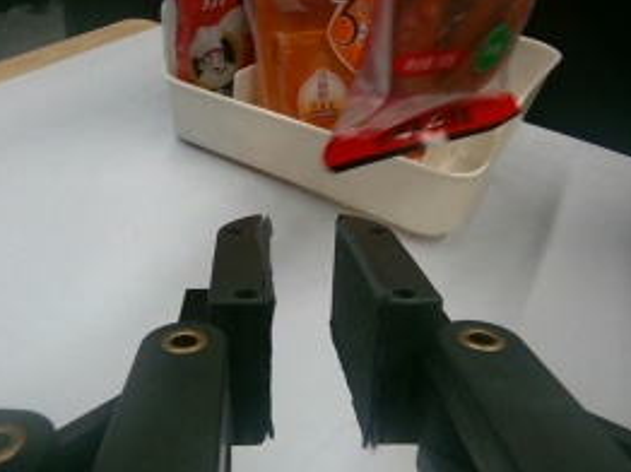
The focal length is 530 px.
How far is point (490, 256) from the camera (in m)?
0.32
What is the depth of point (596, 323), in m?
0.29
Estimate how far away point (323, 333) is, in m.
0.27
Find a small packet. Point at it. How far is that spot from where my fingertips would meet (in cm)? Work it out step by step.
Where the fingertips would meet: at (290, 259), depth ≈ 10.8 cm
Small packet: at (213, 25), depth ≈ 32.8 cm
Ahead = object depth − fingertip depth = 32.8 − 10.8 = 22.0 cm
Right of the fingertips ≈ -3.9 cm
Down from the fingertips ≈ -15.7 cm
Distance = √(ahead² + right² + down²) = √(22.0² + (-3.9)² + (-15.7)²) = 27.3 cm
